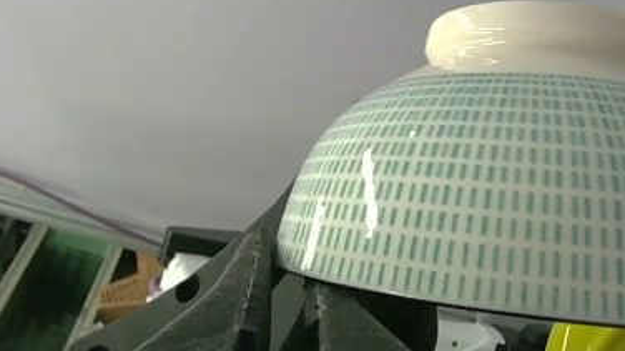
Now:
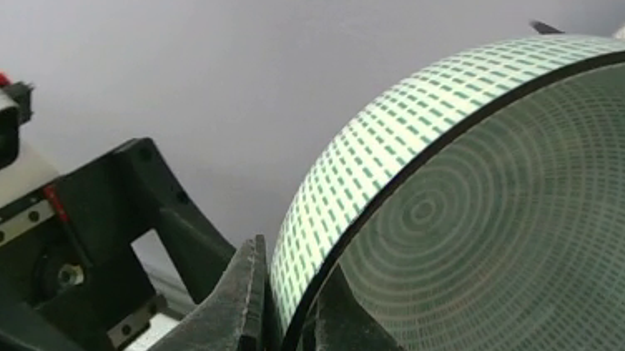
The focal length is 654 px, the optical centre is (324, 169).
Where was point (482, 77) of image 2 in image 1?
moved
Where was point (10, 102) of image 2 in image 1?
moved
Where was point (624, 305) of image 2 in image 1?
moved
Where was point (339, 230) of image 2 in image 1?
moved
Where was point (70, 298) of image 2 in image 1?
hidden
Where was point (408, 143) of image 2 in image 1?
moved
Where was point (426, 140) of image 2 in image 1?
moved
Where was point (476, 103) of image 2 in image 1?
moved
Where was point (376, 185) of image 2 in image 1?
moved
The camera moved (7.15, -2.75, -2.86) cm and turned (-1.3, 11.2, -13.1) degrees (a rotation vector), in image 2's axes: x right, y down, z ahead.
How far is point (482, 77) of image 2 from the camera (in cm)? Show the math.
In image 1: it moved, so can't triangulate
Estimated depth ~ 10.5 cm
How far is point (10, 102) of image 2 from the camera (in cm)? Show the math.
In image 1: it moved, so can't triangulate
Estimated depth ~ 30.6 cm
